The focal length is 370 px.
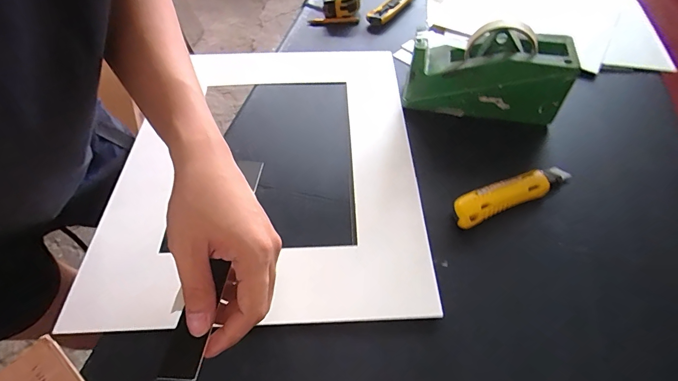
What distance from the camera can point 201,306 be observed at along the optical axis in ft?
0.834

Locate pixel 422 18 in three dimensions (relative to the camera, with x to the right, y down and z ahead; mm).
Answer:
(157, -324, 698)

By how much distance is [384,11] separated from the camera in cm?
65.9

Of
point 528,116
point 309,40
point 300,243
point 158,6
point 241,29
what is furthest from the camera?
point 241,29

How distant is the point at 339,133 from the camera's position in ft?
1.637

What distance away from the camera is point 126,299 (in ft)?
1.273

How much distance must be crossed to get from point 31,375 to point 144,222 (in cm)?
16.9

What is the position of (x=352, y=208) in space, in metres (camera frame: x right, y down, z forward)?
(0.016, 0.020, 0.420)

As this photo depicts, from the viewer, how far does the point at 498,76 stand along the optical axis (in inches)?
18.00

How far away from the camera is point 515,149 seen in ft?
1.694

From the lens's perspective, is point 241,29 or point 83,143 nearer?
point 83,143

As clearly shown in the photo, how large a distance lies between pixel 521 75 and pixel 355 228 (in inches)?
10.96

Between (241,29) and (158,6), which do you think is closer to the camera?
(158,6)

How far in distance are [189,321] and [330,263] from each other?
0.163 metres

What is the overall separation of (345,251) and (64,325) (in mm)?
277

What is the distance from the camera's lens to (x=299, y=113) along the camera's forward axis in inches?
21.16

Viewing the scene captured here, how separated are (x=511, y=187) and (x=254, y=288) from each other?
12.18 inches

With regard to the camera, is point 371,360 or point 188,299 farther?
point 371,360

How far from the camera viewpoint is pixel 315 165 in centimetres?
47.9

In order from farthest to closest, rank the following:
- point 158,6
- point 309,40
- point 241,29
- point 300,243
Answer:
point 241,29
point 309,40
point 300,243
point 158,6

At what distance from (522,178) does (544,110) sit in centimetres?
11.3

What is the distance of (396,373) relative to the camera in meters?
0.332

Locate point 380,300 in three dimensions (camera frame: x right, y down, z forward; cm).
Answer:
(4.0, 10.6, 35.8)
